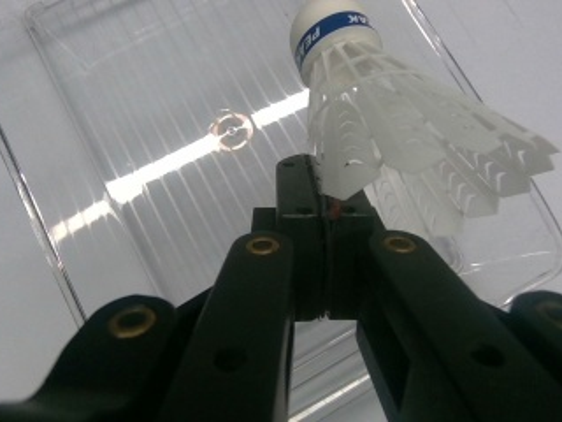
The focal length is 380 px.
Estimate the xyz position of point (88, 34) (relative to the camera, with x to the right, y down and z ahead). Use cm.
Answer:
(-11.3, -10.4, 22.5)

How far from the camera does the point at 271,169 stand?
0.697 feet

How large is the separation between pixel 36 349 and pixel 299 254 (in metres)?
0.182

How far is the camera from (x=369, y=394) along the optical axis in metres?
0.195

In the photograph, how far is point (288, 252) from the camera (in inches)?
3.13

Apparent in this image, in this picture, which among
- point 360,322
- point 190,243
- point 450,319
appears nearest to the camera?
point 450,319

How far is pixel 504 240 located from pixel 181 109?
0.638ft

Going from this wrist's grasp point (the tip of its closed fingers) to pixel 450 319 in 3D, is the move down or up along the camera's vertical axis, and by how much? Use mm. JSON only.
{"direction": "down", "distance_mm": 22}

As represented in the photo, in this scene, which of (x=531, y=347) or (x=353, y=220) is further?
(x=353, y=220)

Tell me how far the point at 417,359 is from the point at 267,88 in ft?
0.615

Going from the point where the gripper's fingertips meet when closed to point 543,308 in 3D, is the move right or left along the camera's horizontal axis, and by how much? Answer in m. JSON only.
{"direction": "right", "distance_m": 0.037}

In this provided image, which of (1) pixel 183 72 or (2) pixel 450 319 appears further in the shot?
(1) pixel 183 72

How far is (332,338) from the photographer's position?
0.653 ft

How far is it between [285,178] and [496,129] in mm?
55

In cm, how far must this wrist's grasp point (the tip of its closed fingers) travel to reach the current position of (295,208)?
1.5

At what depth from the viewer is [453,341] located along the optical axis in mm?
55

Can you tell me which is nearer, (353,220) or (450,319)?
(450,319)

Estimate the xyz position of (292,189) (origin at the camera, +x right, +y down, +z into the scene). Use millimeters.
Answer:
(3, -6, 103)

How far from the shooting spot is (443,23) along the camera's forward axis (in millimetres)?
225

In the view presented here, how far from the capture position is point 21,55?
224 millimetres

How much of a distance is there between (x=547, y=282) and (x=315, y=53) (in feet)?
0.616

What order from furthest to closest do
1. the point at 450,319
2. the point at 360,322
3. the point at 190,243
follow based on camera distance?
the point at 190,243 > the point at 360,322 > the point at 450,319

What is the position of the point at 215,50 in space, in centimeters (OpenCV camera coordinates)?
(-3.8, -9.4, 22.3)

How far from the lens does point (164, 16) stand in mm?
226

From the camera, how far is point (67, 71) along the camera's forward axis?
222mm

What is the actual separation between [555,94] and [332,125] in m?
0.199

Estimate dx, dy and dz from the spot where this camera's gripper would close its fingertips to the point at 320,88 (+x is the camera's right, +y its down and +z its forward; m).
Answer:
(0.003, -0.027, -0.009)
